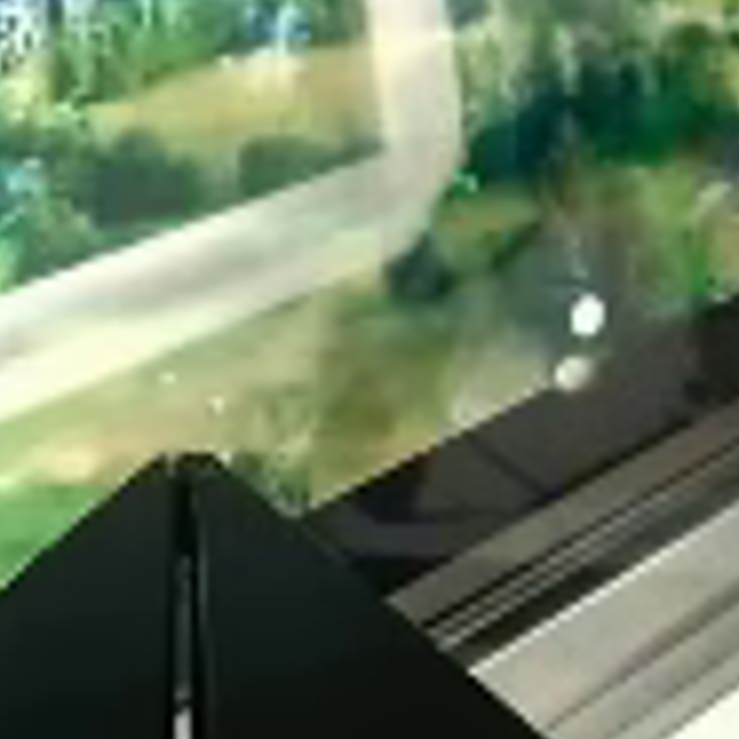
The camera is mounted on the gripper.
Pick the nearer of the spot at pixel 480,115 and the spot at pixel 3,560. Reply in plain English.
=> The spot at pixel 3,560 is nearer.
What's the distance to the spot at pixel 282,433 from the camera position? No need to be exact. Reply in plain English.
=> Looks like 44 cm.
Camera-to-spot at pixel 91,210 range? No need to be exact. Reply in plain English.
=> The spot at pixel 91,210 sits about 39 cm away.
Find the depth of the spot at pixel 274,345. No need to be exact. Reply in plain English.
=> Around 43 cm.
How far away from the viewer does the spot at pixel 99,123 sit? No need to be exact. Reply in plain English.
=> It's 39 cm away.
